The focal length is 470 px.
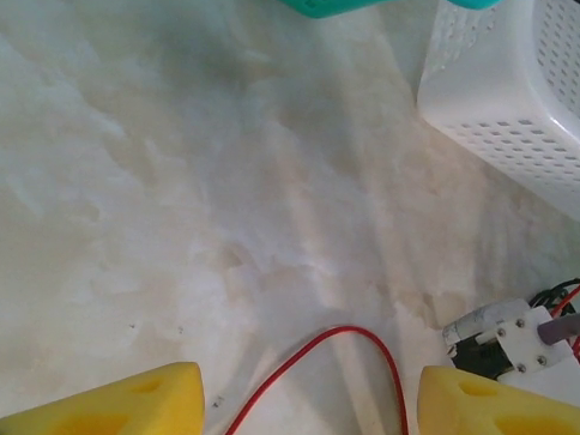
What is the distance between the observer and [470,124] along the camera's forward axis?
0.267 metres

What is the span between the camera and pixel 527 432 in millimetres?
71

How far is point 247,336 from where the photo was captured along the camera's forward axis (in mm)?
231

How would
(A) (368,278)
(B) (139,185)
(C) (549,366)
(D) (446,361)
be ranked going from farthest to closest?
1. (D) (446,361)
2. (A) (368,278)
3. (B) (139,185)
4. (C) (549,366)

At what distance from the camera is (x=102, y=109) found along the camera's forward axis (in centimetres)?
21.0

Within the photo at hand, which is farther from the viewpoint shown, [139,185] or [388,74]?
[388,74]

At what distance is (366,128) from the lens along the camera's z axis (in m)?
0.281

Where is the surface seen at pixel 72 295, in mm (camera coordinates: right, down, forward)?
(-89, 32, 196)

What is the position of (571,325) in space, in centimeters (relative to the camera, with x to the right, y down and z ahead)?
(10.9, 4.2, 17.7)

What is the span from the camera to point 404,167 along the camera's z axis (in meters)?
0.292

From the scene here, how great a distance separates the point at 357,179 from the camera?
27.4cm

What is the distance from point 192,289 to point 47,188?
75 millimetres

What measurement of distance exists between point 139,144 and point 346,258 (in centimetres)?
12.5

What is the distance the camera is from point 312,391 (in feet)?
0.802

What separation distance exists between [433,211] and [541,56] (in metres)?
0.178

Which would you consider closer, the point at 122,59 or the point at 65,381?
the point at 65,381

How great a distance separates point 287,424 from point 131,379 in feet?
0.562

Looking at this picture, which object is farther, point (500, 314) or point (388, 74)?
point (388, 74)

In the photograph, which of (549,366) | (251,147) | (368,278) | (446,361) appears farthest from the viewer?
(446,361)

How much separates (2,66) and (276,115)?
124mm

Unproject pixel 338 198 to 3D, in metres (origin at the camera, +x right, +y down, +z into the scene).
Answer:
(0.028, -0.011, 0.266)

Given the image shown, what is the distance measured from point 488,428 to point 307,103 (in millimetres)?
219

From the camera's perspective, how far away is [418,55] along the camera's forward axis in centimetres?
31.0
